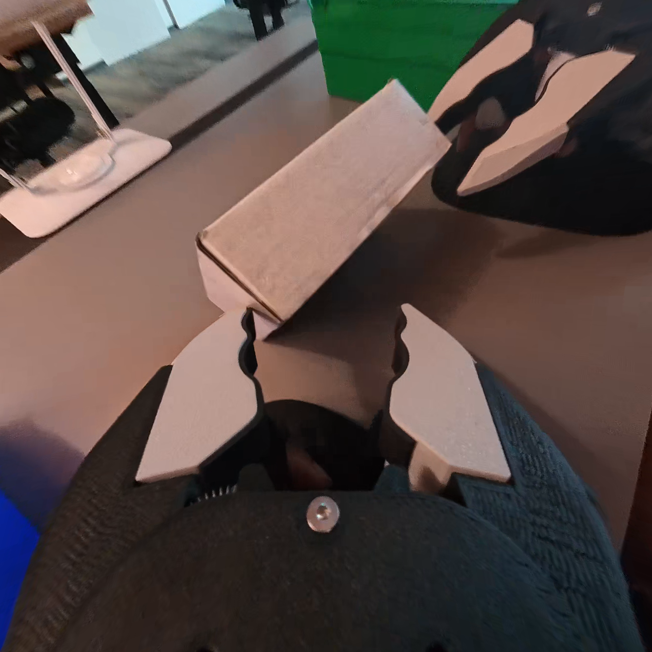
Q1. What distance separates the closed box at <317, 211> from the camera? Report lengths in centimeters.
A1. 12.6 cm

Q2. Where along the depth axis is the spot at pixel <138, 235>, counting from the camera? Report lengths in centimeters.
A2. 31.4 cm

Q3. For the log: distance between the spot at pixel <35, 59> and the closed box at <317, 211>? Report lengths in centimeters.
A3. 176.3 cm

